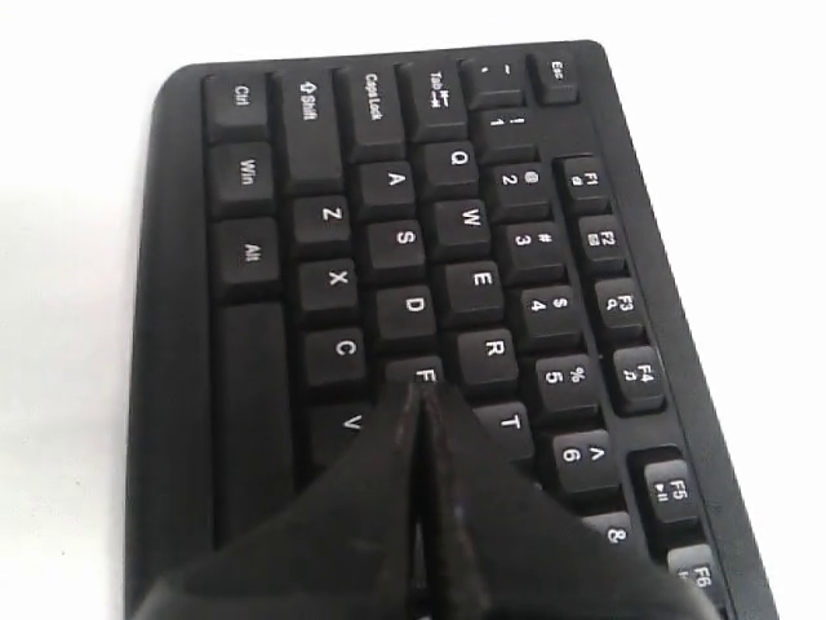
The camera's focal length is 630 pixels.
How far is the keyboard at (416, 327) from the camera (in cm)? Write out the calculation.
Physical span ~ 14.5 cm
Opposite edges: (134, 323), (688, 331)
Apparent span = sqrt((688 - 134)**2 + (331 - 323)**2) = 554 px
Depth = focal length * physical span / apparent span = 630 * 14.5 / 554 = 16.5 cm
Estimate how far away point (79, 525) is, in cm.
15.6
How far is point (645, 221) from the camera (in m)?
0.182
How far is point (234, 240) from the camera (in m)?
0.167
